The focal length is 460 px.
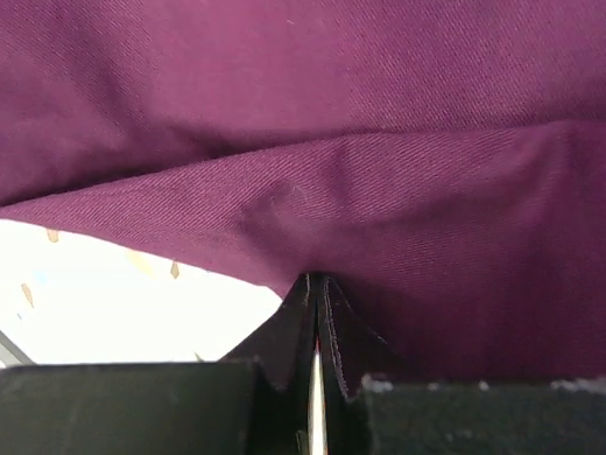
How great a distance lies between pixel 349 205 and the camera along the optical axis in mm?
122

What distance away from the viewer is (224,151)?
0.474ft

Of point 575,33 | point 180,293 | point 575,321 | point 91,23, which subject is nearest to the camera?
point 575,33

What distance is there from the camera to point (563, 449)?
29 millimetres

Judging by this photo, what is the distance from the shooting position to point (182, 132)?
0.484 feet

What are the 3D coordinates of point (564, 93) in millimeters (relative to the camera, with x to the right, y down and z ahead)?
(56, -29, 96)

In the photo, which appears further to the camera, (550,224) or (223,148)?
(223,148)

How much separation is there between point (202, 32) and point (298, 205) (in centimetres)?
5.6

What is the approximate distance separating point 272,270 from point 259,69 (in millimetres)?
59

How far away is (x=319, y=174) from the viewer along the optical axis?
0.120 metres

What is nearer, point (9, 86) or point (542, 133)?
point (542, 133)

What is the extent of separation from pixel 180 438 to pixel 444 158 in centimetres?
9.3

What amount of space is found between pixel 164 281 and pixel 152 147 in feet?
0.229

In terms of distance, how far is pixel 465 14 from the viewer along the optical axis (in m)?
0.097

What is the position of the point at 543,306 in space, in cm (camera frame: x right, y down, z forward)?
(6.6, 2.1, 12.2)

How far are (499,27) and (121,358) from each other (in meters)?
0.238

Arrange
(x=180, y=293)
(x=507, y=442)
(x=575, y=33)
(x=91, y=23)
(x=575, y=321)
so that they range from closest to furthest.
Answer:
(x=507, y=442)
(x=575, y=33)
(x=575, y=321)
(x=91, y=23)
(x=180, y=293)

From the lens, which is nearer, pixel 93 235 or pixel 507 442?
pixel 507 442

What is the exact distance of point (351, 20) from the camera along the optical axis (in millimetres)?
108

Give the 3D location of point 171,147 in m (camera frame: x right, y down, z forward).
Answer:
(-0.043, -0.026, 0.151)

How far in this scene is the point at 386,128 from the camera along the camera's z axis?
0.381 feet

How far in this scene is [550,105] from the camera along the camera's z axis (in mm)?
98

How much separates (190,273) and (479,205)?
0.121 meters
